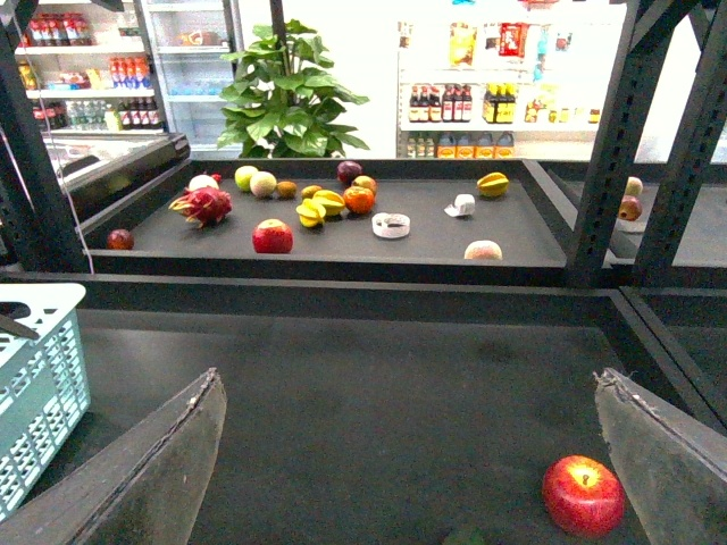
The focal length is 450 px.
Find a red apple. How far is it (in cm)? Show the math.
Position in the image: (270, 235)
Endpoints: (252, 236), (292, 236)
Apparent size = 292 − 252 = 40 px
Real size ≈ 9.2 cm
Distance = focal length × real size / apparent size = 450 × 9.2 / 40 = 103.5 cm
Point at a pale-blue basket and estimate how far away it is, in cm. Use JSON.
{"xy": [43, 383], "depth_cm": 54.3}
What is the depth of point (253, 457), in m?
0.60
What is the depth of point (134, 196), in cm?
131.6
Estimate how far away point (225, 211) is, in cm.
129.1
